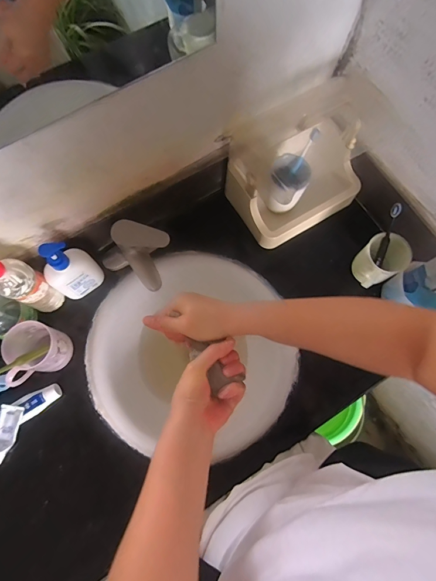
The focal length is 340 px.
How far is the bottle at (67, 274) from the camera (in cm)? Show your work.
Edges: (39, 245), (98, 287)
True size ≈ 13.3 cm
Size in the image = √((98 − 39)² + (287 − 245)²) = 72 px
Distance = focal length × true size ÷ size in the image = 340 × 13.3 ÷ 72 = 62.8 cm
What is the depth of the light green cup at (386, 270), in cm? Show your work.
Edges: (352, 273), (408, 243)
True size ≈ 12.9 cm
Size in the image = √((408 − 352)² + (273 − 243)²) = 64 px
Distance = focal length × true size ÷ size in the image = 340 × 12.9 ÷ 64 = 68.5 cm
